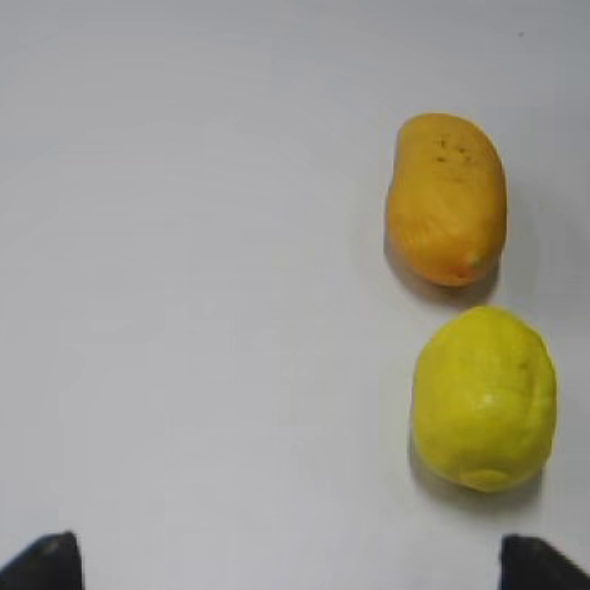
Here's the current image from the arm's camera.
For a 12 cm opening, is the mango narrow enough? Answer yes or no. yes
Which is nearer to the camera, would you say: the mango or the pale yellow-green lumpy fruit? the pale yellow-green lumpy fruit
